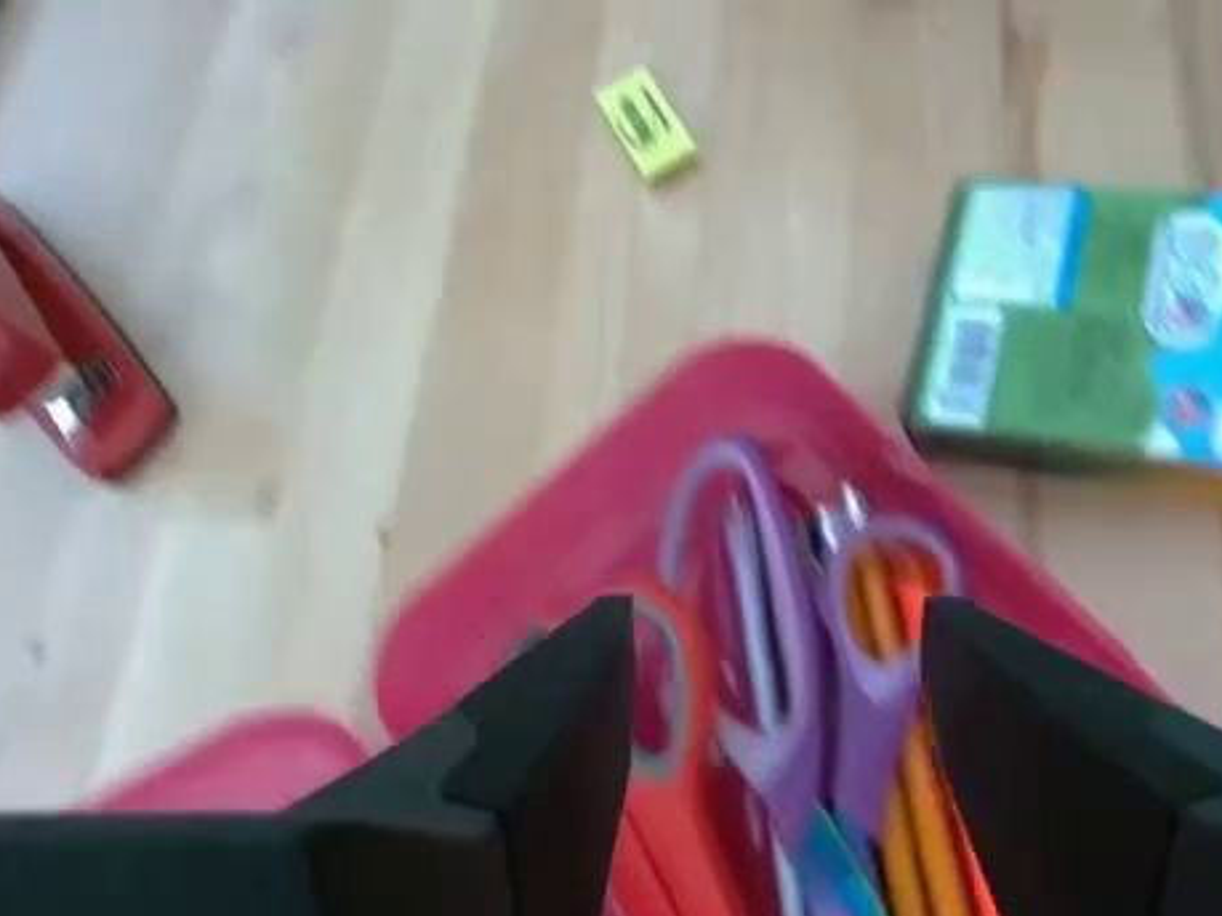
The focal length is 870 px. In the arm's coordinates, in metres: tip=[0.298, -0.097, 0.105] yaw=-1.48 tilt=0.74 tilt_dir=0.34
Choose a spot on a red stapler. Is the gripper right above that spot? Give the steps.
Red stapler: at (9, 334)
Where the gripper would land: (846, 717)
Error right in the picture ~ -0.255 m
Error up in the picture ~ 0.124 m
Picture right, in the arm's axes = (cos(yaw), sin(yaw)) = (cos(-1.48), sin(-1.48)) = (0.091, -0.996)
Picture up, in the arm's axes = (-sin(yaw), cos(yaw)) = (0.996, 0.091)
Move = error right * picture right + error up * picture up = -0.255 * (0.091, -0.996) + 0.124 * (0.996, 0.091) = (0.100, 0.265) m
Target = tip + move = (0.298, -0.097) + (0.100, 0.265) = (0.398, 0.168) m
Length of the move = sqrt(0.100**2 + 0.265**2) = 0.283 m
Lined up (within 0.02 m)? 0.283 >= 0.02, so no
